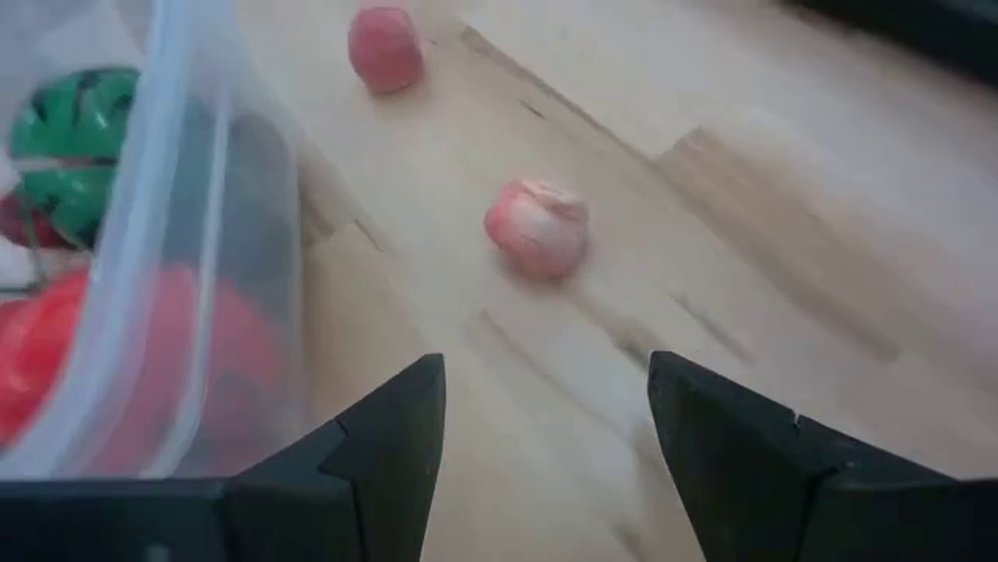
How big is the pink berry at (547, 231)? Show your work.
Actual size ≈ 3.2 cm
Opposite edges: (497, 199), (584, 255)
Size in the image = √((584 − 497)² + (255 − 199)²) = 103 px
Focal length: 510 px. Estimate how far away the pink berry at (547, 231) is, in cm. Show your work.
Distance = focal length × actual size ÷ size in the image = 510 × 3.2 ÷ 103 = 15.8 cm
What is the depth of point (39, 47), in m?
0.296
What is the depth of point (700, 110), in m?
0.183
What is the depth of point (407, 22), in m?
0.207
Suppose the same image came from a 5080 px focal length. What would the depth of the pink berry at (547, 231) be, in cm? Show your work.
Distance = focal length × actual size ÷ size in the image = 5080 × 3.2 ÷ 103 = 157.8 cm
